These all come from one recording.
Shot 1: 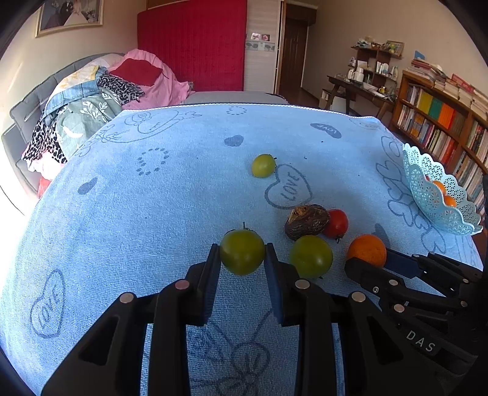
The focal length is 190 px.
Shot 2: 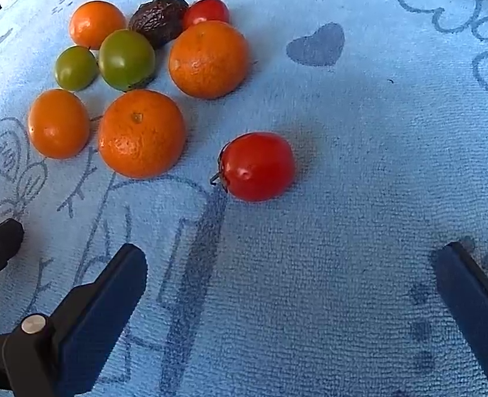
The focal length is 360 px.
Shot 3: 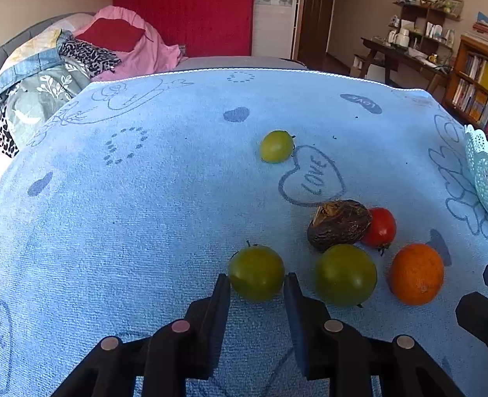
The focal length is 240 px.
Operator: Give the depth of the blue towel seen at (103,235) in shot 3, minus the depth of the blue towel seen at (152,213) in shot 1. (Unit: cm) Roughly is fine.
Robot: -3
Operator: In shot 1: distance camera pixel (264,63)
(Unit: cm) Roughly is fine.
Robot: 253
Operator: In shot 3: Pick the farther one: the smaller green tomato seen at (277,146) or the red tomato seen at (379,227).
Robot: smaller green tomato
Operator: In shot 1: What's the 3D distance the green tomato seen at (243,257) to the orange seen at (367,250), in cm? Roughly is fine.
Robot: 10
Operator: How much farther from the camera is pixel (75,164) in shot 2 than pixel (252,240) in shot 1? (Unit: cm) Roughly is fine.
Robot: 7
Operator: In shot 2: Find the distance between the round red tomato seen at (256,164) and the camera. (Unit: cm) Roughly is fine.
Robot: 12
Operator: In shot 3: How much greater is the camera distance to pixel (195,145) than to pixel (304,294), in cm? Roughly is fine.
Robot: 10
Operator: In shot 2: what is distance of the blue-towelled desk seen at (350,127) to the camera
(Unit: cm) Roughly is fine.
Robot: 14
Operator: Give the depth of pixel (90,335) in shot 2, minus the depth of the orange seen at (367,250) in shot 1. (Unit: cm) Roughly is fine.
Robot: -4
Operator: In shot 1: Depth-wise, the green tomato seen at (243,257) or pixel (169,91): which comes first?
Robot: green tomato seen at (243,257)
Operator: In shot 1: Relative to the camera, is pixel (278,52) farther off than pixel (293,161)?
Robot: yep
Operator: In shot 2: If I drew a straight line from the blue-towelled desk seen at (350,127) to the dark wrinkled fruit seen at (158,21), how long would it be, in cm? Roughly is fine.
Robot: 13
